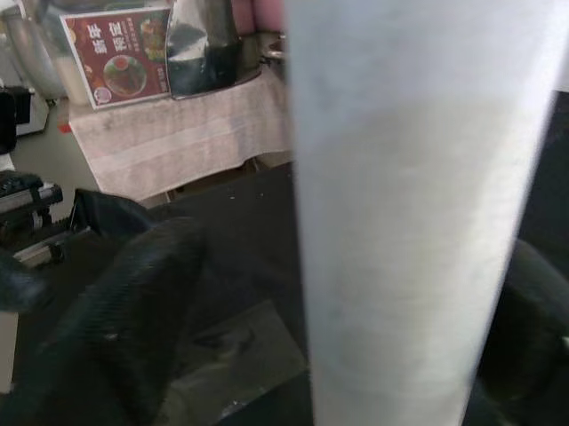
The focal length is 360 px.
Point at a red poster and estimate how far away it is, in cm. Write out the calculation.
Pixel: (117, 46)
Opposite edges: (78, 62), (164, 54)
Apparent size = √((164 − 78)² + (62 − 54)²) = 86 px
Real size ≈ 15.4 cm
Distance from the camera = focal length × real size ÷ apparent size = 360 × 15.4 ÷ 86 = 64.5 cm
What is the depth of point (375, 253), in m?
0.06
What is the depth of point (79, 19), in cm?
61.3
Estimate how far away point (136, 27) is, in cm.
66.0
